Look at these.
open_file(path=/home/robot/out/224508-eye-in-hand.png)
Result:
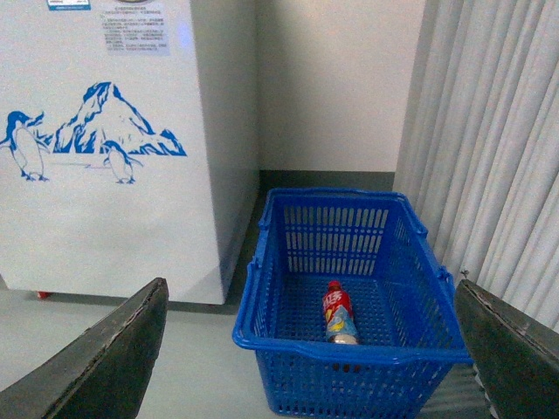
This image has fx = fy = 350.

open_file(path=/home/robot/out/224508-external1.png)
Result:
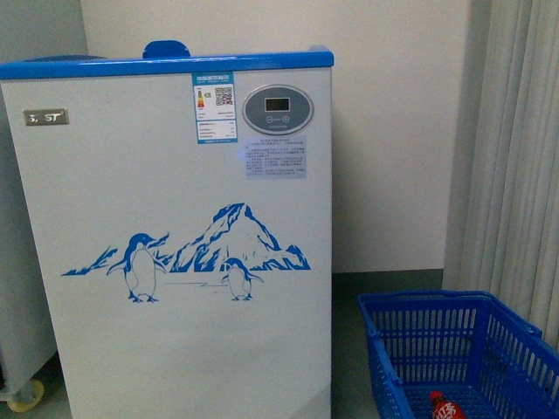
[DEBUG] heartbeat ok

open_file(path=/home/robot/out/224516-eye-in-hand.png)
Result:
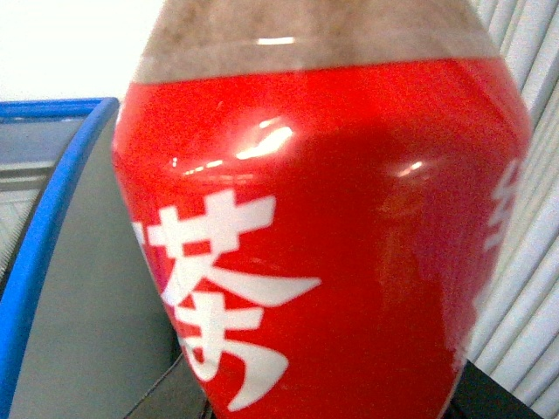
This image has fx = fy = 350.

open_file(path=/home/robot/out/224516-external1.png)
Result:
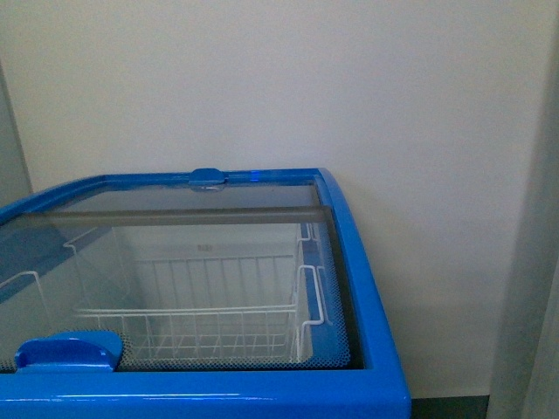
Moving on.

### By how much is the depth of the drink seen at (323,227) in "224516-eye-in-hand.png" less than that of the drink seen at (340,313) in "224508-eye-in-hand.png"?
673 mm

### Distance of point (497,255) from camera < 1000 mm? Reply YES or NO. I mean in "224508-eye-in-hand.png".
YES

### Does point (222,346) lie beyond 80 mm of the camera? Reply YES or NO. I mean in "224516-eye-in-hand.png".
NO

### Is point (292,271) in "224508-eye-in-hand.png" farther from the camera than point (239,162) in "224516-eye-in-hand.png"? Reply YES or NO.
YES

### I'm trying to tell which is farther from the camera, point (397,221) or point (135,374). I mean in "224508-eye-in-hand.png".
Point (397,221)

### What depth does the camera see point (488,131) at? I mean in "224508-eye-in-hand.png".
Approx. 614 mm

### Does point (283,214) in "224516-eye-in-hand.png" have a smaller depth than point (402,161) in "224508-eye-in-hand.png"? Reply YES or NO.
YES

